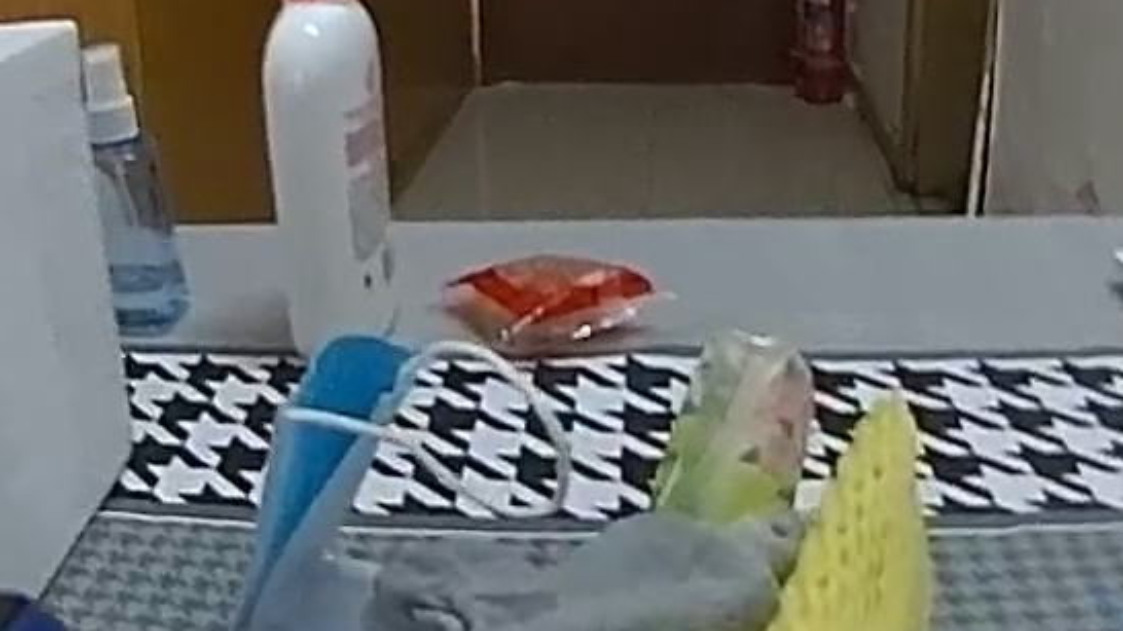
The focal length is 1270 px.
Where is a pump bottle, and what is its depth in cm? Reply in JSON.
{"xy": [328, 122], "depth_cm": 48.1}
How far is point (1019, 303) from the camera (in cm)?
55.2
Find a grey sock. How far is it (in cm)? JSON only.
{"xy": [581, 619], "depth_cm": 28.6}
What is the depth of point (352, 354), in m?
0.318
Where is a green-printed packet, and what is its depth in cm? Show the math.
Location: (739, 430)
Endpoints: (678, 418), (807, 445)
Span in the image = √((807 − 678)² + (445 − 418)²) = 132 px
True span ≈ 3.8 cm
Depth = focal length × true span ÷ span in the image = 1270 × 3.8 ÷ 132 = 36.6 cm
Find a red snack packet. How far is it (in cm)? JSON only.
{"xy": [554, 297], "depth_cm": 51.7}
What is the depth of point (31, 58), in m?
0.363
